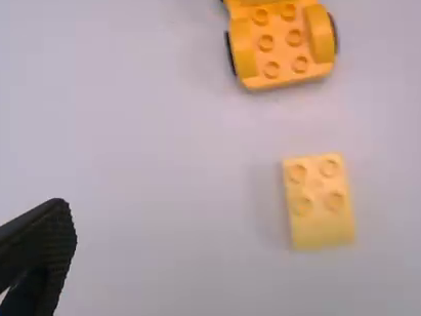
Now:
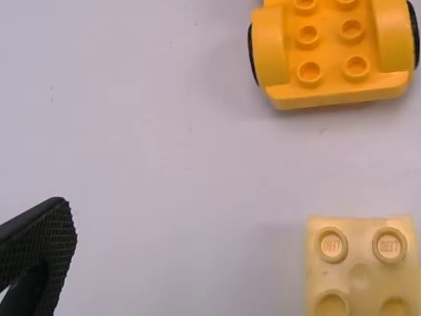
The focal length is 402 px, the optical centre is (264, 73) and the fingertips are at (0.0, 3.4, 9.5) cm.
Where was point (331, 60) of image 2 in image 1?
[284, 58]
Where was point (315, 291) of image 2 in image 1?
[291, 199]
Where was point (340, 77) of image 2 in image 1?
[291, 70]
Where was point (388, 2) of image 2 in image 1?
[318, 19]
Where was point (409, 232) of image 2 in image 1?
[340, 159]
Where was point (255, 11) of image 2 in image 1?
[230, 27]
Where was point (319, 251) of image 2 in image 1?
[290, 177]
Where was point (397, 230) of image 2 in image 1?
[333, 159]
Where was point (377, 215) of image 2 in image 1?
[321, 153]
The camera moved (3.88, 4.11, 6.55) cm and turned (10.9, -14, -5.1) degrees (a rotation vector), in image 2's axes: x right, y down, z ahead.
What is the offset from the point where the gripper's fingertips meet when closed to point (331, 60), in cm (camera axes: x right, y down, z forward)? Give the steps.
Same point in image 1: (284, 58)
Lens distortion: small
Without the rotation = (284, 58) rotated by (-10.9, 14, 5.1) degrees = (385, 143)
Disparity in y = 143 − 60 = 83 px
Pixels from centre = 143 − 73 = 70 px
Depth = (focal length × move down − pixels from centre × move ahead) / disparity = (402 × 4.11 − 70 × 6.55) / 83 = (1652.22 − 458.5) / 83 = 1193.72 / 83 = 14.4 cm
Right of the camera = (x − centre x) × depth / focal length = (331 − 264) × 14.4 / 402 = 2.4 cm
Down from the camera = (y − centre y) × depth / focal length = (60 − 73) × 14.4 / 402 = -0.5 cm
Offset = (right, down, depth) − fingertips = (2.4, -0.5, 14.4) − (0.0, 3.4, 9.5) = (2.4, -3.9, 4.9) cm
Between the fingers? no
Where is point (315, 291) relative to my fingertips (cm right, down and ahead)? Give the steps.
Same point in image 1: (291, 199)
Lens distortion: small
Without the rotation = (291, 199) rotated by (-10.9, 14, 5.1) degrees = (384, 305)
Disparity in x = 384 − 315 = 69 px
Pixels from centre = 384 − 264 = 120 px
Depth = (focal length × move right − pixels from centre × move ahead) / disparity = (402 × 3.88 − 120 × 6.55) / 69 = (1559.76 − 786) / 69 = 773.76 / 69 = 11.2 cm
Right of the camera = (x − centre x) × depth / focal length = (315 − 264) × 11.2 / 402 = 1.4 cm
Down from the camera = (y − centre y) × depth / focal length = (291 − 73) × 11.2 / 402 = 6.1 cm
Offset = (right, down, depth) − fingertips = (1.4, 6.1, 11.2) − (0.0, 3.4, 9.5) = (1.4, 2.7, 1.7) cm
Between the fingers? no
